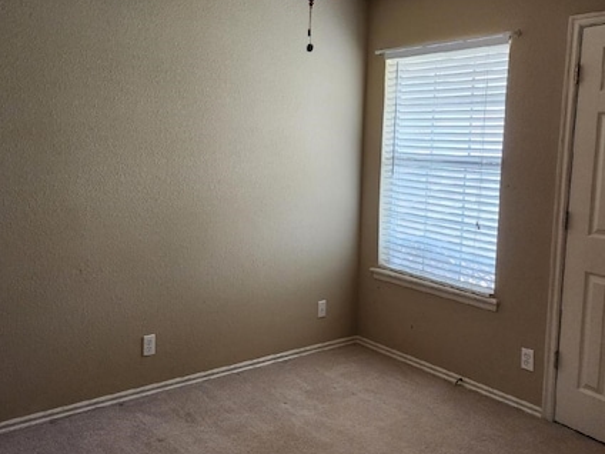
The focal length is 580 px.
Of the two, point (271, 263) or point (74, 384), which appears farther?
point (271, 263)

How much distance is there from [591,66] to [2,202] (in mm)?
2965

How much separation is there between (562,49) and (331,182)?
1623 millimetres

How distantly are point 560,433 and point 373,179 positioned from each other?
1.90 meters

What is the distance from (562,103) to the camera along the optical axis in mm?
3102

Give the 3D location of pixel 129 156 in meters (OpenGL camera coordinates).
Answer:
(-0.95, 0.39, -3.09)

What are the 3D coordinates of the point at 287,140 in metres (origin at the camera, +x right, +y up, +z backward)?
(-0.10, 0.56, -3.78)

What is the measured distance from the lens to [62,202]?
2.89 meters

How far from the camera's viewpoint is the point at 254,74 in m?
3.54

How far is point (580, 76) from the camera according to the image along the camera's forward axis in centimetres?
302

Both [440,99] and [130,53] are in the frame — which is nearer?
[130,53]

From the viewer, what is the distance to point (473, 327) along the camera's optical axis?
3629 mm

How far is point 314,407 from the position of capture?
3307 mm

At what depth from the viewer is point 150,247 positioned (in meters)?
3.25

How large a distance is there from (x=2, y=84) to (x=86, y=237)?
870mm

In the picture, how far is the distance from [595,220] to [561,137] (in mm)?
453

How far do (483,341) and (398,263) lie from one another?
767 mm

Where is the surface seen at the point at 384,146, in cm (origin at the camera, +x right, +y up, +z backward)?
(56, 56, -408)

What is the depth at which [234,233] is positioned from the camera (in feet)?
11.8

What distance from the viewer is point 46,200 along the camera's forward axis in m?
2.84
